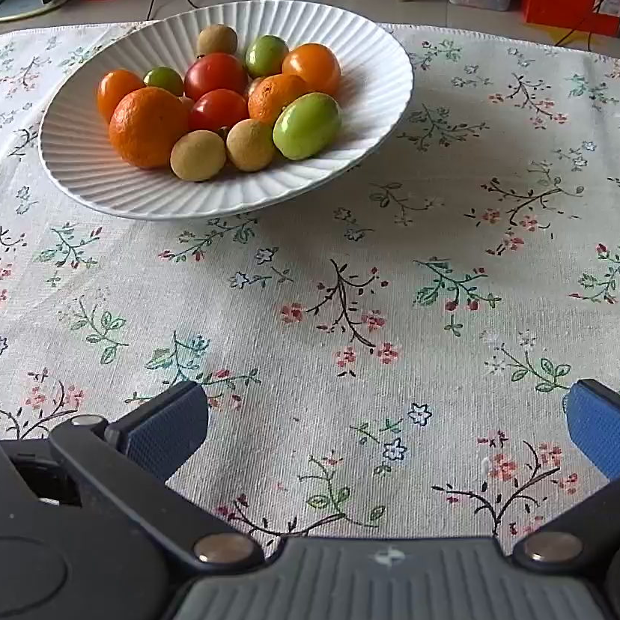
### right or left: where does the orange tomato at <314, 63> have to go to get to the large orange at <148, 120>?
left

### As seen in the frame, should the wide white ribbed plate at <81, 160> be carried up or down to reach the orange tomato at <314, 63>?
up

### Seen from the wrist camera, is moving the large orange at <148, 120> toward the green fruit at <306, 126> a move to the right or to the left?
right

### In terms of width, is the green fruit at <306, 126> smaller than 0.05 m?
yes

### Going from the large orange at <148, 120> to the wide white ribbed plate at <81, 160>, what are the camera-frame left/right, up/down and forward/back distances? I need it in m.
0.041 m left, 0.017 m down, 0.006 m forward

